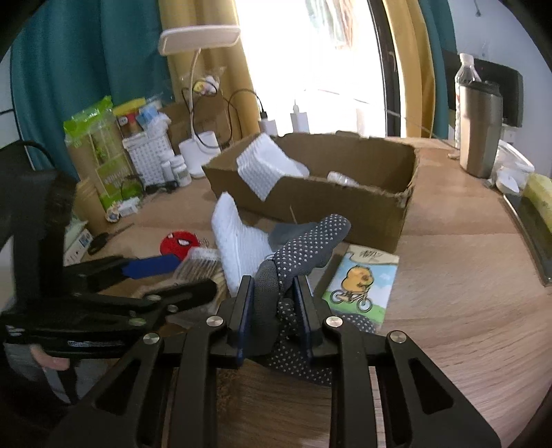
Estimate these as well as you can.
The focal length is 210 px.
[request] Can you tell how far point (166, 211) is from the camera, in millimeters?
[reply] 345
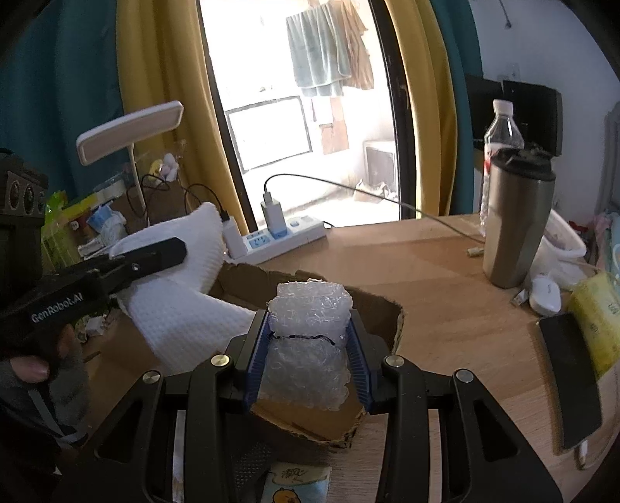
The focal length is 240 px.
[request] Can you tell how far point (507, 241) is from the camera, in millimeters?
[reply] 202
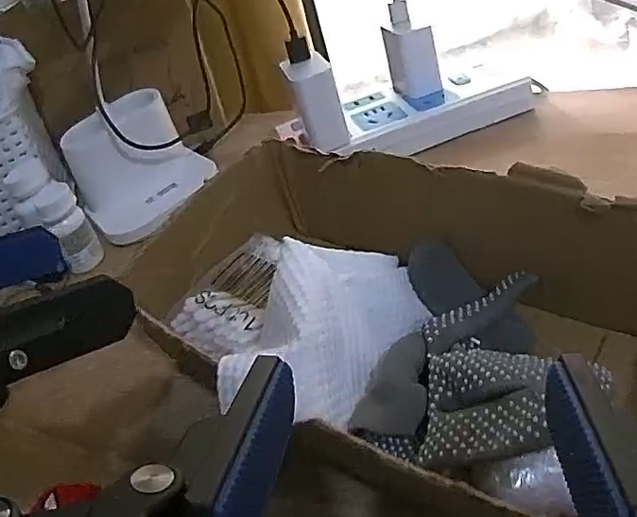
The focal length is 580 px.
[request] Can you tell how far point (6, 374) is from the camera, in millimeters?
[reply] 129
